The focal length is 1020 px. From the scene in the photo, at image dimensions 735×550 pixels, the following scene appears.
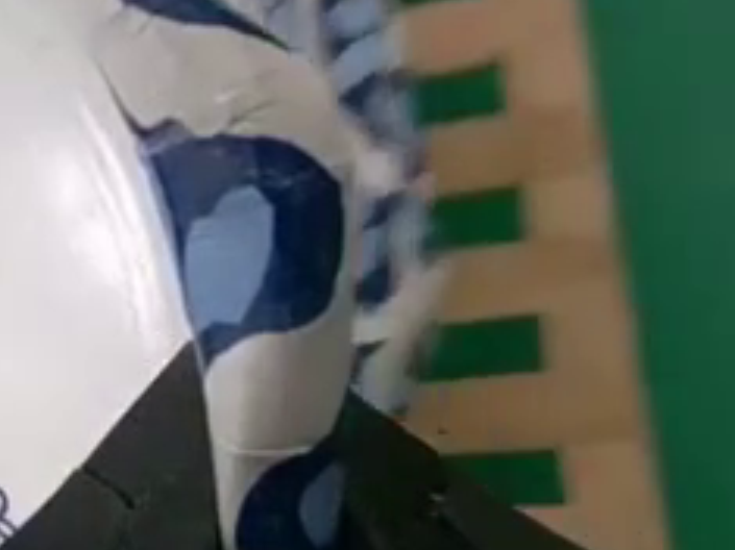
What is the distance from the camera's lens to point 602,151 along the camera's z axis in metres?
0.223

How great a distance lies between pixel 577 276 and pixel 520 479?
0.043 meters

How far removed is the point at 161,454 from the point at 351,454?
0.047ft

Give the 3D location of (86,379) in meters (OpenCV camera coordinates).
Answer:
(-0.039, 0.015, 0.138)

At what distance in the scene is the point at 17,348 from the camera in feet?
0.465

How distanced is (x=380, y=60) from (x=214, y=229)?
0.102 m

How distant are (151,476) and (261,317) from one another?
14 millimetres

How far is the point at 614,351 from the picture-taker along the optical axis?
21.8cm

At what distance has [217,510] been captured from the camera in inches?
2.76

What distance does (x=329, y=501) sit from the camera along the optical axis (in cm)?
7.3

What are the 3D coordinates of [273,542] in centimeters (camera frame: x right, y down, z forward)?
(-0.7, 1.9, 7.3)

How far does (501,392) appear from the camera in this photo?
22.2 centimetres

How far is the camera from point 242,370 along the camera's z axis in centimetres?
7.2

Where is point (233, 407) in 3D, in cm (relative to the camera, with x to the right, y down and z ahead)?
(-1.0, 0.9, 7.3)

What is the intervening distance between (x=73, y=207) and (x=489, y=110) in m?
0.122

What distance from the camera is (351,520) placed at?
0.232ft

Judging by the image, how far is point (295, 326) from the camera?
72 mm

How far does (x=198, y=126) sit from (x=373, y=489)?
0.028 meters
